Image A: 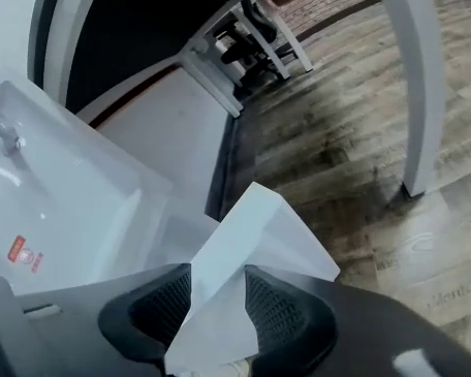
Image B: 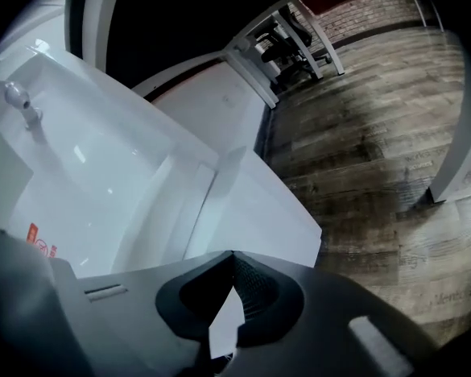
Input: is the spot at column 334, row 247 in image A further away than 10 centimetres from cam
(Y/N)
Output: Y
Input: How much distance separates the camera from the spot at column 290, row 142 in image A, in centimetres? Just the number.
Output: 66.1
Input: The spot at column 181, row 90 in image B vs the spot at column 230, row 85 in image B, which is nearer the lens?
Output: spot at column 181, row 90 in image B
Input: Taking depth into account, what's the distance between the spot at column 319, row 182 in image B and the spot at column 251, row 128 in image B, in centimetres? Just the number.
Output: 52.4
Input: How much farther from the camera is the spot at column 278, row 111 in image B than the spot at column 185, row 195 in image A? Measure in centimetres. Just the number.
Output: 24.6
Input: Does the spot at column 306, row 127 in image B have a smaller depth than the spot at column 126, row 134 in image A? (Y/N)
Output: N
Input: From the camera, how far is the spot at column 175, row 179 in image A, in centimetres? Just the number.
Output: 60.4
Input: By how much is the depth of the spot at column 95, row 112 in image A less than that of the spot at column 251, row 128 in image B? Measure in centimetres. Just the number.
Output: 34.7
